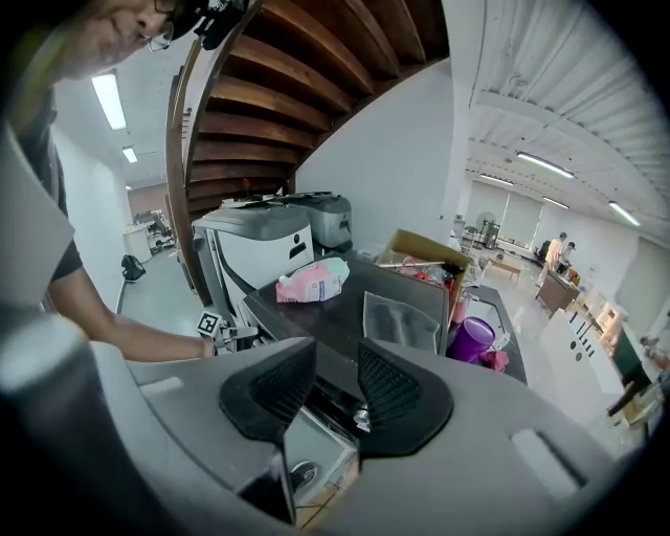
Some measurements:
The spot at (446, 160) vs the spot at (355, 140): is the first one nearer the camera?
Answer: Yes.
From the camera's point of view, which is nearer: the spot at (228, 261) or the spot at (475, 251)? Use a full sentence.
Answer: Between the spot at (228, 261) and the spot at (475, 251), the lens is nearest to the spot at (228, 261).
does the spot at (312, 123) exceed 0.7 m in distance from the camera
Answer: Yes.
